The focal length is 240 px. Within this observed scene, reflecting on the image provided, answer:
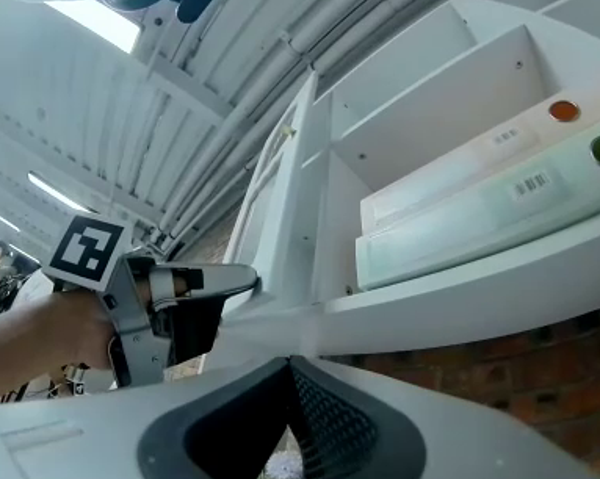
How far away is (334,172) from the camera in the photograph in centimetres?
40.1

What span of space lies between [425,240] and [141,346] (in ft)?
0.811

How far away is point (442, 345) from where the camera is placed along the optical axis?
0.340 metres

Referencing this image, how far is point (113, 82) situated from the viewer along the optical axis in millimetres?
1409

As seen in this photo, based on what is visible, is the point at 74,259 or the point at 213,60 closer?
the point at 74,259

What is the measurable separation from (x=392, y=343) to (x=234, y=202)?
1854 millimetres

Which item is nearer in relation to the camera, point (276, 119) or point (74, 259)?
point (74, 259)

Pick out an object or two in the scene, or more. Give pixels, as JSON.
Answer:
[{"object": "cabinet door", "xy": [290, 188]}]

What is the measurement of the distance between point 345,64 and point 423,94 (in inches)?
37.97

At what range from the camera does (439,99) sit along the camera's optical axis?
0.321m

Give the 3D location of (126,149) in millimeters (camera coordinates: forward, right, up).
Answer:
(1976, -1736, 913)

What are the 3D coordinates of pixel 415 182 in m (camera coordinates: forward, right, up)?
(0.235, 0.123, 0.061)

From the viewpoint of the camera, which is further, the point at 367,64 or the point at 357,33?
the point at 357,33

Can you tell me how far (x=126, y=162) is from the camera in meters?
2.110

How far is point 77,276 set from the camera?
138mm

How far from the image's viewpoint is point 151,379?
15.4 cm

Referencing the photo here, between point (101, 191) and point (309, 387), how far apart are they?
3.297 metres

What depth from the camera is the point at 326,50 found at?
996mm
